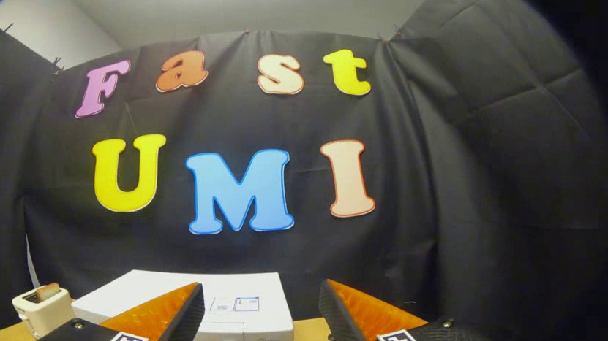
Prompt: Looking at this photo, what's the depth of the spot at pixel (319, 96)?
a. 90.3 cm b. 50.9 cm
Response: a. 90.3 cm

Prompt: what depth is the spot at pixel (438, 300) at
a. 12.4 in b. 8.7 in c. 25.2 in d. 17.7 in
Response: c. 25.2 in

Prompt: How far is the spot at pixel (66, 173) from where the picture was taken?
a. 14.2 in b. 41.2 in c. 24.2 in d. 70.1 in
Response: c. 24.2 in

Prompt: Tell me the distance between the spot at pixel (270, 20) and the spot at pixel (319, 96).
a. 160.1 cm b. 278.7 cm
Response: a. 160.1 cm

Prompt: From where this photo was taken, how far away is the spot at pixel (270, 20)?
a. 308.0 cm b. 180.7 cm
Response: b. 180.7 cm

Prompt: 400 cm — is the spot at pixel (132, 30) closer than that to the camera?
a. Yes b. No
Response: a. Yes

